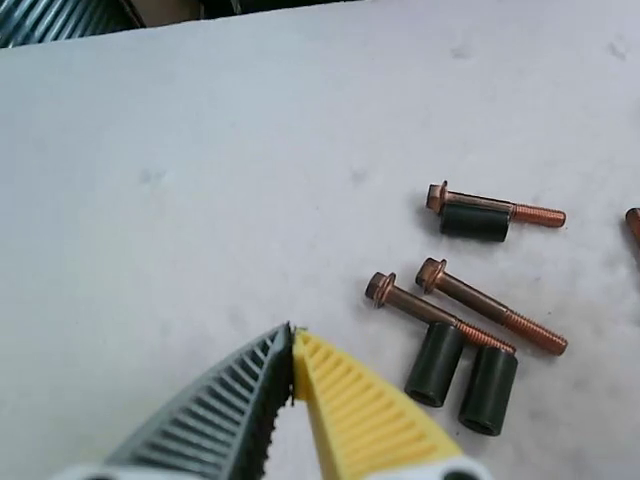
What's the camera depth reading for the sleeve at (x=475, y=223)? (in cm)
23.9
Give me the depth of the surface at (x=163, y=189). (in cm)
30.2
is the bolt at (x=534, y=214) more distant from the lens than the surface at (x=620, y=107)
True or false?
false
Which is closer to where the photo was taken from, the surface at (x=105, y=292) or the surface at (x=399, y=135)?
surface at (x=105, y=292)
